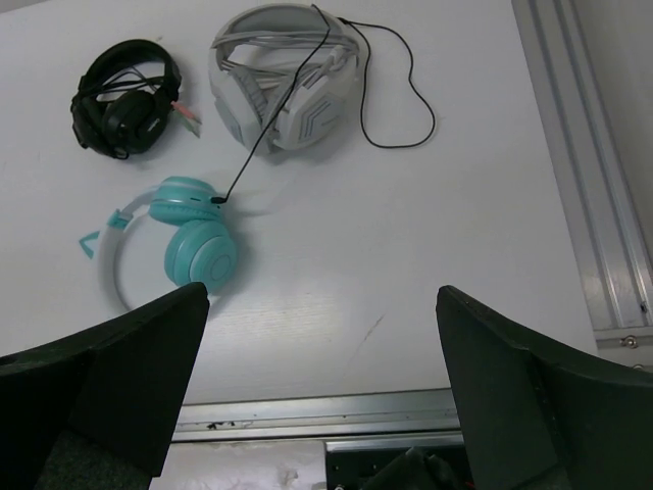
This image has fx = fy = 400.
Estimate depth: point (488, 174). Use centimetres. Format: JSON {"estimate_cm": 47.5}
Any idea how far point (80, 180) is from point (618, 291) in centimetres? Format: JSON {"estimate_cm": 72.2}
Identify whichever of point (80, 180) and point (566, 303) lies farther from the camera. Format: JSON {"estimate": "point (80, 180)"}
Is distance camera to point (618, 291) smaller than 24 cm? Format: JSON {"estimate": false}
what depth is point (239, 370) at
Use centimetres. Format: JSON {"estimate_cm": 47.7}
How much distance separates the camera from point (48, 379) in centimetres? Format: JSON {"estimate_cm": 6.8}
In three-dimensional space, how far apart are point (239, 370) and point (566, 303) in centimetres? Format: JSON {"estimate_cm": 37.6}
